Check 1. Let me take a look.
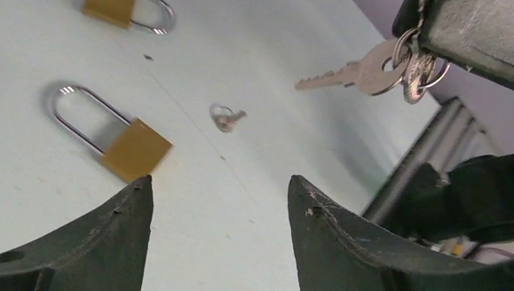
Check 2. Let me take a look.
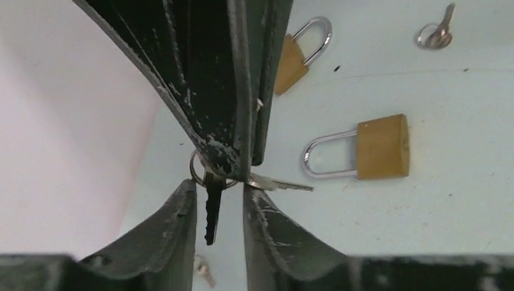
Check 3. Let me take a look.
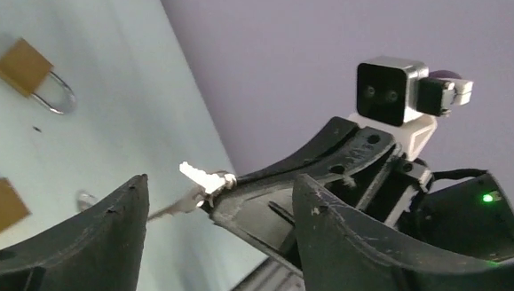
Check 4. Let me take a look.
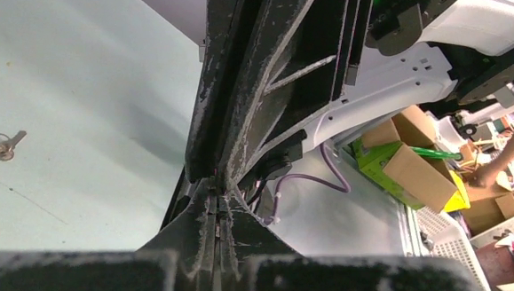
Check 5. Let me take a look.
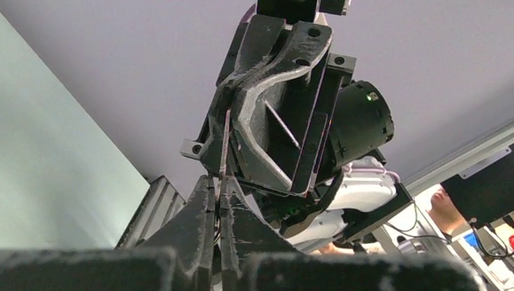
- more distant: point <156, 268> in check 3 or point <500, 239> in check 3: Point <156, 268> in check 3.
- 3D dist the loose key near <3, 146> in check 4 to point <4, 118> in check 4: 35 millimeters.
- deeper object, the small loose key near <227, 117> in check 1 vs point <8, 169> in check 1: The small loose key near <227, 117> in check 1.
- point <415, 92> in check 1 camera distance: 121 millimeters.
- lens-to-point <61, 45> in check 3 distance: 508 millimeters.
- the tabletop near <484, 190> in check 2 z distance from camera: 305 millimeters.
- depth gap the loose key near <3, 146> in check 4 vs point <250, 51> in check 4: 236 millimeters.
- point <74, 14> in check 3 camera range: 560 millimeters.
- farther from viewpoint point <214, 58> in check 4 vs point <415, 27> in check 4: Point <415, 27> in check 4.
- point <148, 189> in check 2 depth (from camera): 679 millimeters.
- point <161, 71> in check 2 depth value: 121 millimeters.
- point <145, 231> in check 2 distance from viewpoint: 89 millimeters.
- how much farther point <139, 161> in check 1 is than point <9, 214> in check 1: 60 millimeters.
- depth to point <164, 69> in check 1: 408 millimeters.
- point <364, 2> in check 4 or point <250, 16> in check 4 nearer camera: Point <250, 16> in check 4.
